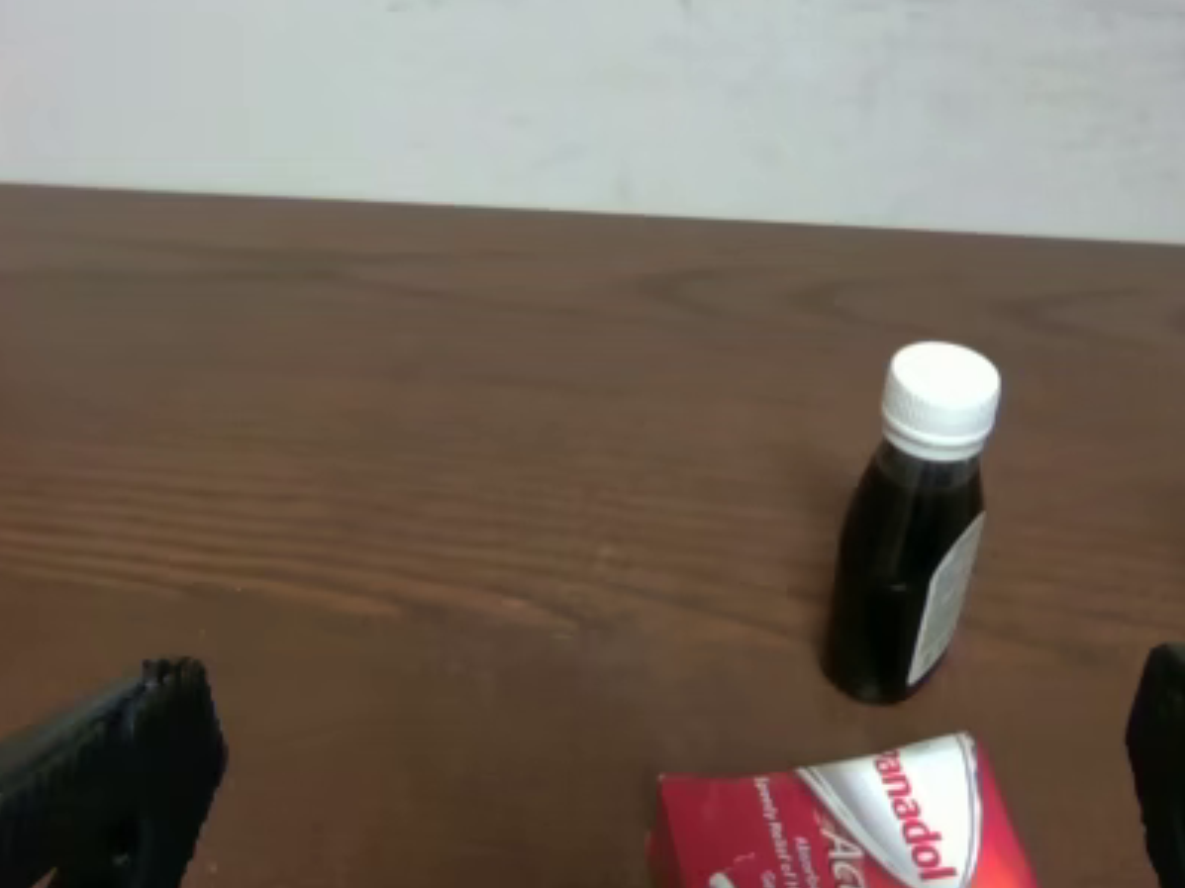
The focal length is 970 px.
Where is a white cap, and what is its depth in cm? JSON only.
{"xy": [945, 381], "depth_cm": 25.6}
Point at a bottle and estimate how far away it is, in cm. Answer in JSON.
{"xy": [913, 530], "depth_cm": 26.9}
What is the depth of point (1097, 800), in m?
0.274
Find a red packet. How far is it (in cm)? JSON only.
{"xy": [877, 821], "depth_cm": 22.9}
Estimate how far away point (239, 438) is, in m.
0.413
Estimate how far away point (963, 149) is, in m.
0.566
